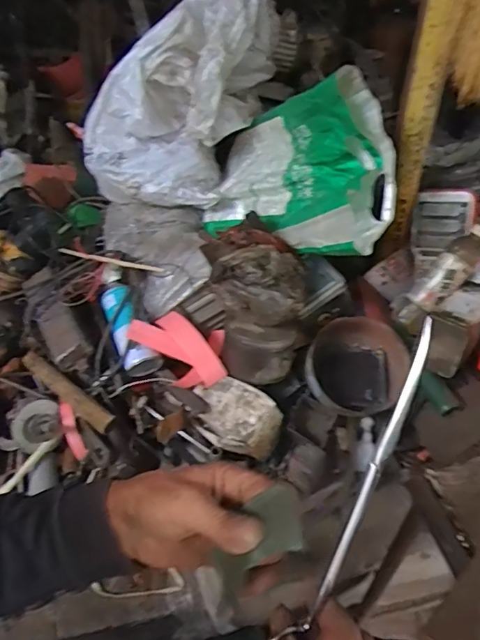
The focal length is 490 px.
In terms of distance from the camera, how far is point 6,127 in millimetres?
1893

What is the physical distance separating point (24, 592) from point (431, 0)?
0.896 meters

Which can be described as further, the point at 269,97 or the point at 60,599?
the point at 269,97

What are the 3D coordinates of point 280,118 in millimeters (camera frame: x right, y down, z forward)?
(75, -375, 921)

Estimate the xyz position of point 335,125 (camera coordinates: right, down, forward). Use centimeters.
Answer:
(15.1, -30.6, 77.9)

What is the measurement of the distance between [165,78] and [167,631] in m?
1.014

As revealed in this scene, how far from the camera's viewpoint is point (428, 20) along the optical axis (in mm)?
758

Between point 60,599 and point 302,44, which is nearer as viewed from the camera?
point 60,599

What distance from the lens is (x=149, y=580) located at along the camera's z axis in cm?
82.4

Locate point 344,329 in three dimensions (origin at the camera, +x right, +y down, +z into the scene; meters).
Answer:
(0.198, 0.018, 0.937)

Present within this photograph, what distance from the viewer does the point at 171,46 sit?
94.0 centimetres

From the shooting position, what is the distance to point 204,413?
877 millimetres

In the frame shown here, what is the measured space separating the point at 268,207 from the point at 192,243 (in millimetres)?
166

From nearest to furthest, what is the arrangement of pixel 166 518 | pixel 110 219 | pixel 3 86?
pixel 166 518 → pixel 110 219 → pixel 3 86

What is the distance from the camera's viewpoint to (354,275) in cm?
107.8

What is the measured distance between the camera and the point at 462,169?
3.261ft

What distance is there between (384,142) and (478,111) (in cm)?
102.6

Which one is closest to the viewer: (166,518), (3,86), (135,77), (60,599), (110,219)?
(166,518)

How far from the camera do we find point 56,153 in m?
1.483

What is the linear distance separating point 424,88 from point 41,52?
5.805ft

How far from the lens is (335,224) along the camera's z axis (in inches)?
31.17

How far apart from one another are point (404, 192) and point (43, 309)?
0.736 m

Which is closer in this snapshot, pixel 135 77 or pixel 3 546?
pixel 3 546
